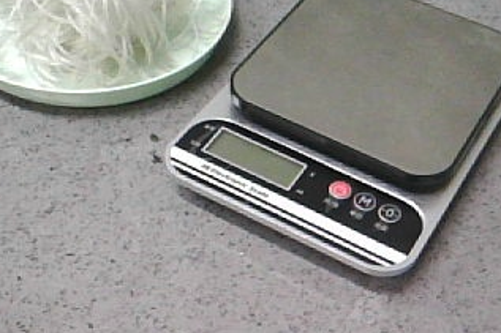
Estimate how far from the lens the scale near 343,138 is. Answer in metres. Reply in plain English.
Somewhere near 0.416 m.
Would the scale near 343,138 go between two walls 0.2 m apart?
yes
